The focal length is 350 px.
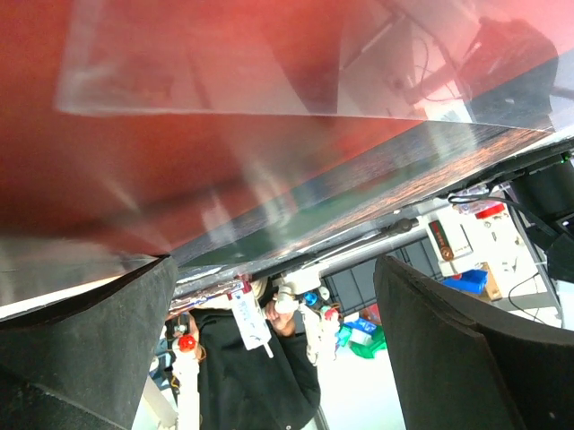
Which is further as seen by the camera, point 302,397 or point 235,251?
point 302,397

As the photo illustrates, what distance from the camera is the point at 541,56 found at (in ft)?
0.222

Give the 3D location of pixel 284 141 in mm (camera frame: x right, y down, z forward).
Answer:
(-1, -14, 64)

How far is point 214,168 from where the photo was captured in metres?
0.064

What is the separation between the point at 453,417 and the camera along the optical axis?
0.189 feet

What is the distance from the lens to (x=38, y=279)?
10.1 cm

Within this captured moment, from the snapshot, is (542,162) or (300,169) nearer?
(300,169)

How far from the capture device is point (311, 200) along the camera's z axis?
0.437 ft

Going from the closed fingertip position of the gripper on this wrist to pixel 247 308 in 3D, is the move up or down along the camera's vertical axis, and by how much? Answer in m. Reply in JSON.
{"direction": "down", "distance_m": 0.147}

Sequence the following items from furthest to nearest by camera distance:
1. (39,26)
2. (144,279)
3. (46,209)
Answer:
(144,279), (46,209), (39,26)

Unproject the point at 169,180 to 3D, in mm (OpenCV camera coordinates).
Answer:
(-21, -7, 62)

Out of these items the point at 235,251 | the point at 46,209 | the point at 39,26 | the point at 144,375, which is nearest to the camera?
the point at 39,26

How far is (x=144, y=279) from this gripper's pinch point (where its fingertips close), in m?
0.057

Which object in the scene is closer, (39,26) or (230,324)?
(39,26)

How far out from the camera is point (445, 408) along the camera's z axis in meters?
0.061

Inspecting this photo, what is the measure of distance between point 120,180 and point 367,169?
81 mm

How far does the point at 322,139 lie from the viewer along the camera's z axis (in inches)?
2.82

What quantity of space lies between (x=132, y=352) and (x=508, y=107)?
0.117m

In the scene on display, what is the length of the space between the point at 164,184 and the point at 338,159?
1.83 inches

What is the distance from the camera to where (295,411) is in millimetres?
1076

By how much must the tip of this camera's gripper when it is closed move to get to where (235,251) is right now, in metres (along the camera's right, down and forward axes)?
(-0.024, -0.001, 0.050)

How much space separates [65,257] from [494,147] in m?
0.181

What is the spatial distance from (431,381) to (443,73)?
0.052m

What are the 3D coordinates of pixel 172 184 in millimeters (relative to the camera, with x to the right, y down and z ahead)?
(-22, -6, 65)

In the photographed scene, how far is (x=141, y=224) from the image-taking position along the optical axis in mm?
83

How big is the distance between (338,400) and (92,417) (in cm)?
270.0

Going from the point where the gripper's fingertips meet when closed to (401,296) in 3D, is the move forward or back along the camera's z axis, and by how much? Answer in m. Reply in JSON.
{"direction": "back", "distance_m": 0.051}
